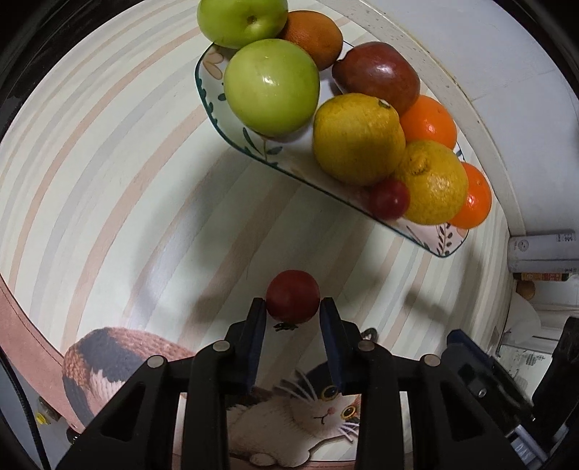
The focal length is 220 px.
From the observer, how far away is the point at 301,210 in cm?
13.8

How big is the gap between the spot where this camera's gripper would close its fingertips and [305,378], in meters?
0.060

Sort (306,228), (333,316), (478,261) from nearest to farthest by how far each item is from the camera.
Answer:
(333,316)
(306,228)
(478,261)

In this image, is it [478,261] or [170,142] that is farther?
[478,261]

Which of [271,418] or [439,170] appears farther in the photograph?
[271,418]

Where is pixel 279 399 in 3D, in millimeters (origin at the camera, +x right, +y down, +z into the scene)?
(-8, 108, 129)

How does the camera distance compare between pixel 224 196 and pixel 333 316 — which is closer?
pixel 333 316

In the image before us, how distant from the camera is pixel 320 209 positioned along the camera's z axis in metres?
0.142

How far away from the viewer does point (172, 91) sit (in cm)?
10.9

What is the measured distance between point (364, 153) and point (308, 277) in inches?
2.70

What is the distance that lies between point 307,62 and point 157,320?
0.533 feet

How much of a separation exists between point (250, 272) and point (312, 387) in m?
0.097

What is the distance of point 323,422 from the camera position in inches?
5.55

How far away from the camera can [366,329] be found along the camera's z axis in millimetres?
154

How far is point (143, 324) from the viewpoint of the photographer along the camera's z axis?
10.4cm

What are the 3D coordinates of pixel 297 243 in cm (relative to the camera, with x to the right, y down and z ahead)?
(0.4, -0.2, 13.6)

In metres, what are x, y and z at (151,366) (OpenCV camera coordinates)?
(-0.049, 0.042, 0.058)

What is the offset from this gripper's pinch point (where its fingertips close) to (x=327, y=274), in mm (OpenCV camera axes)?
(24, -16, 12)

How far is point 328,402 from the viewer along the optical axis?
0.143 m

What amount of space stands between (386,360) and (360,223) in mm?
106

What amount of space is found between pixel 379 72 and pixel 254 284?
0.152m

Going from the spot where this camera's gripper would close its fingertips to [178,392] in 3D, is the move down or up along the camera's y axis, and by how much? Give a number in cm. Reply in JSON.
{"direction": "down", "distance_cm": 1.9}

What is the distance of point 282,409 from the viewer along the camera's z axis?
130 millimetres

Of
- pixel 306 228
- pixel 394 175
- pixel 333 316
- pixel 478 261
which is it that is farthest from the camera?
pixel 478 261

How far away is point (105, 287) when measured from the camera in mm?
96

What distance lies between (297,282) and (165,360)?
0.229 feet

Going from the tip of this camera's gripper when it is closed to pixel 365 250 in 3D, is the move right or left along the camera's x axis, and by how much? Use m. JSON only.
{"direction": "right", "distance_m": 0.054}
